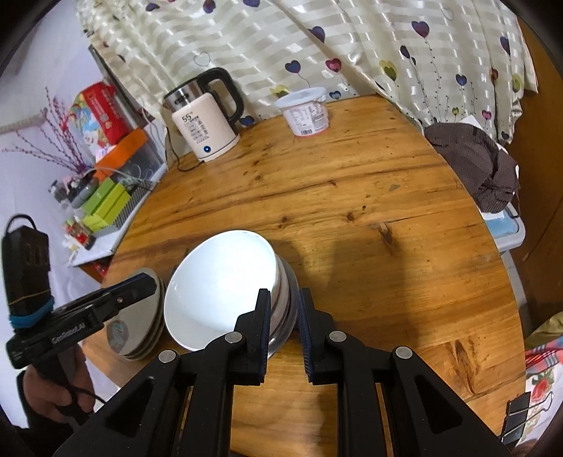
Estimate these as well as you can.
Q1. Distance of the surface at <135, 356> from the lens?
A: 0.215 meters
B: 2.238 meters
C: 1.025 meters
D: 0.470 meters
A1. A

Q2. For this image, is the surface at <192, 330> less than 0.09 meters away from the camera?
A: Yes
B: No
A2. B

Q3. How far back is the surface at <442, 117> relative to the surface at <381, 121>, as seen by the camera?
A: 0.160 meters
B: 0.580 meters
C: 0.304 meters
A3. A

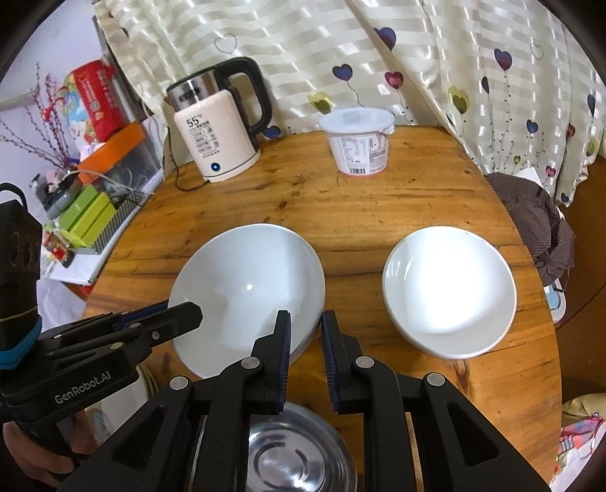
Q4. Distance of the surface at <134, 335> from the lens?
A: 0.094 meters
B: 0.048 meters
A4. A

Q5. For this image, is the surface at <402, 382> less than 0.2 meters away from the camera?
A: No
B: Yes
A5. B

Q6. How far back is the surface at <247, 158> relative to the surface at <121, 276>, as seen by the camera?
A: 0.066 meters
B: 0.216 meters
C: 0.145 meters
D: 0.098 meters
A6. D

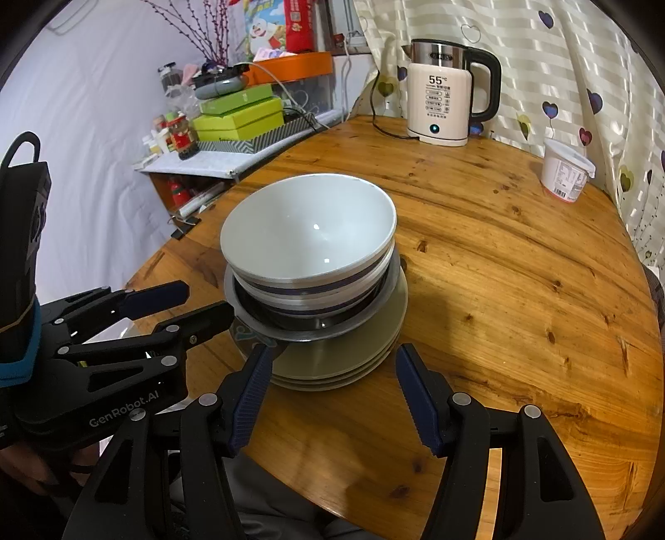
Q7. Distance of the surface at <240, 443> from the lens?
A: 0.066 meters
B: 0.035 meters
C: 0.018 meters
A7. A

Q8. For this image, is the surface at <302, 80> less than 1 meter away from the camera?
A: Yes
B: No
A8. A

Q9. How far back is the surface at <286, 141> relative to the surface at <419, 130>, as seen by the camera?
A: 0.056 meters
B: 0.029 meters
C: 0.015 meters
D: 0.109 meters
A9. D

